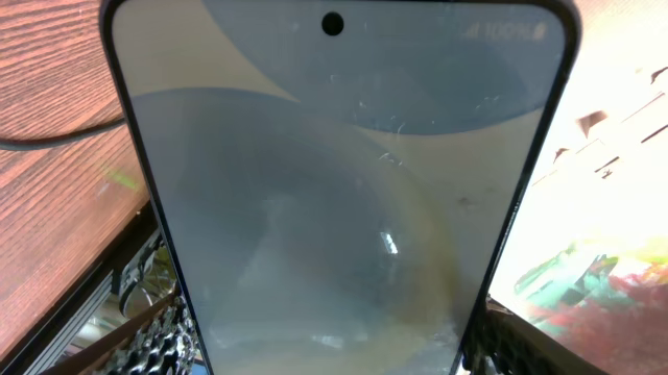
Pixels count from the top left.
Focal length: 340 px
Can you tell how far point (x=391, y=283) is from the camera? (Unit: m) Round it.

About 0.08 meters

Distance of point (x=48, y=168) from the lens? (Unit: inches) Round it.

About 8 inches

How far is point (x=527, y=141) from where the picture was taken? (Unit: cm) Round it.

About 6 centimeters

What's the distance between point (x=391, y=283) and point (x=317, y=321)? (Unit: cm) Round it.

About 2 centimeters

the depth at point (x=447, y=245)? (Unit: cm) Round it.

About 7 centimeters

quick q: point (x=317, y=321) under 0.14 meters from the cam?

Yes

